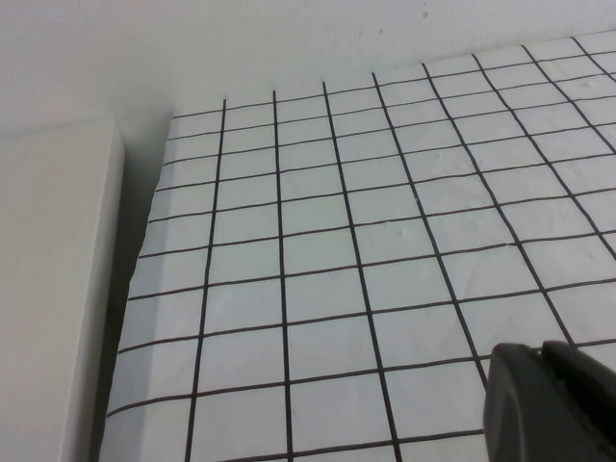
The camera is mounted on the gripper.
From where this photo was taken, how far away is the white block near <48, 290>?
15.2 in
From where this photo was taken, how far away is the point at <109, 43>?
20.2 in
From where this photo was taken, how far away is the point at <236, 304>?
13.8 in
